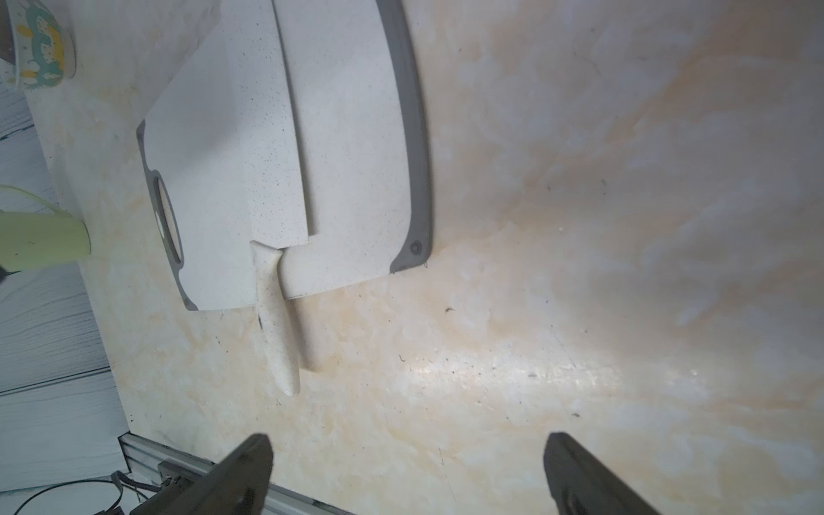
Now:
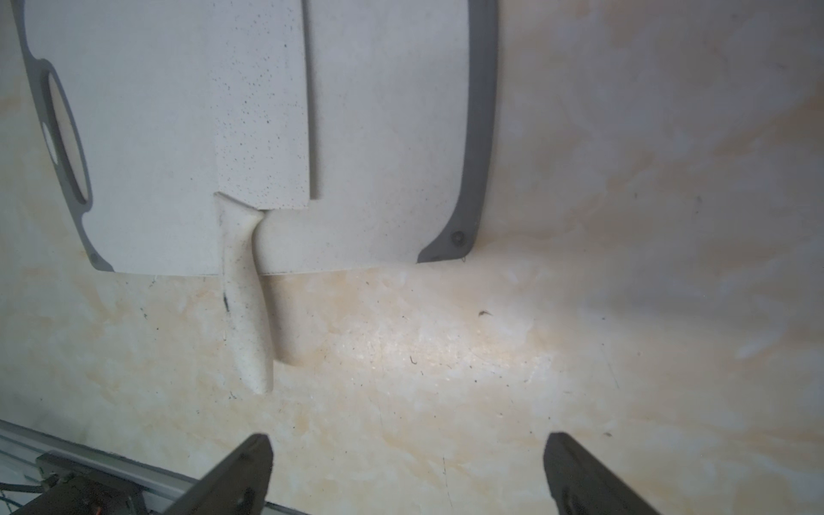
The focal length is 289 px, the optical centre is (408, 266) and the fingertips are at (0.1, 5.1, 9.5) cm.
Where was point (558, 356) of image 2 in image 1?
[516, 341]
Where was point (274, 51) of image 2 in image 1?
[277, 135]
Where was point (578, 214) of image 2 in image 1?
[506, 213]
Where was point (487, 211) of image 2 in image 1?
[437, 223]
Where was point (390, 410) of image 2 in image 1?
[391, 405]
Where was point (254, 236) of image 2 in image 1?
[278, 270]
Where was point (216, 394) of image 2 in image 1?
[268, 402]
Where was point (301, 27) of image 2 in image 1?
[291, 115]
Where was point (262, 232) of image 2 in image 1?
[284, 266]
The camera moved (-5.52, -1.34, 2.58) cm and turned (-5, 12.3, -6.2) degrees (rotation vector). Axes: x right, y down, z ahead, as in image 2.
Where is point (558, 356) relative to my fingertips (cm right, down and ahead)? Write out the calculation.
Same point in image 1: (516, 341)
Lens distortion: small
With the camera's turn undone = (516, 341) rotated by (5, -12.3, 6.2) degrees = (442, 319)
Parallax in x = 442 - 558 = -116 px
Pixels from centre = 442 - 408 = 34 px
Depth = (focal length * move right - pixels from centre * move ahead) / parallax = (289 * (-5.52) - 34 * 2.58) / (-116) = (-1595.28 - 87.72) / (-116) = -1683 / (-116) = 14.5 cm
Right of the camera ≈ 7.5 cm
Down from the camera ≈ 4.2 cm
From the fingertips = (right, down, depth) - fingertips = (7.5, 4.2, 14.5) - (0.1, 5.1, 9.5) = (7.4, -0.9, 5.0) cm
Is that point where the fingertips would close? no
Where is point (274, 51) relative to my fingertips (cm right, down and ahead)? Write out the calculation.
Same point in image 1: (277, 135)
Lens distortion: small
With the camera's turn undone = (277, 135) rotated by (5, -12.3, 6.2) degrees = (203, 63)
Parallax in x = 203 - 274 = -71 px
Pixels from centre = 203 - 408 = -205 px
Depth = (focal length * move right - pixels from centre * move ahead) / parallax = (289 * (-5.52) - (-205) * 2.58) / (-71) = (-1595.28 - (-528.9)) / (-71) = -1066.38 / (-71) = 15.0 cm
Right of the camera ≈ -7.0 cm
Down from the camera ≈ -10.4 cm
From the fingertips = (right, down, depth) - fingertips = (-7.0, -10.4, 15.0) - (0.1, 5.1, 9.5) = (-7.1, -15.5, 5.5) cm
Is that point where the fingertips would close? no
